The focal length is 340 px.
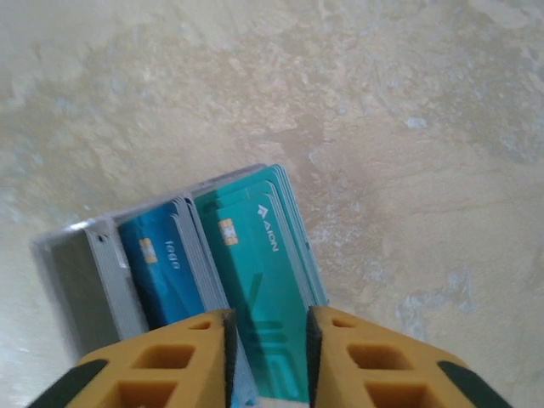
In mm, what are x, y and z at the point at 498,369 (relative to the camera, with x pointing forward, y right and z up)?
(218, 150, -110)

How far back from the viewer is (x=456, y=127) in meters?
0.224

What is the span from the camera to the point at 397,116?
21.7 centimetres

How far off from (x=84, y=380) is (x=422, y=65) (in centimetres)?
24.5

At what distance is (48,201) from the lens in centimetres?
17.8

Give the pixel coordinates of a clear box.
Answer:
[76,272]

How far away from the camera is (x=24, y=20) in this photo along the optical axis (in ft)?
0.596

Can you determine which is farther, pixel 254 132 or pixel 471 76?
pixel 471 76

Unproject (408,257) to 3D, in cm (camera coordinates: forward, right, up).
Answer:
(21.2, 8.8, -3.6)

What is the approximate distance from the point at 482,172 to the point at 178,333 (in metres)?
0.229

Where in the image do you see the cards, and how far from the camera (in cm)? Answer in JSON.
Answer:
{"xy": [255, 255], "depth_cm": 13.3}

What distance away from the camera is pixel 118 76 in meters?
0.188

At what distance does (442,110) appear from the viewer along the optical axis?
22.3 cm

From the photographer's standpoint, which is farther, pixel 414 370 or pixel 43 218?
pixel 43 218

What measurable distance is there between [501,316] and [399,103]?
0.517 ft

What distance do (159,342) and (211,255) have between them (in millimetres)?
61

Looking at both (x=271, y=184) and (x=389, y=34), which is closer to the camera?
(x=271, y=184)

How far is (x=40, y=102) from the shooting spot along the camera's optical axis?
0.591 feet

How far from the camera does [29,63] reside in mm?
181
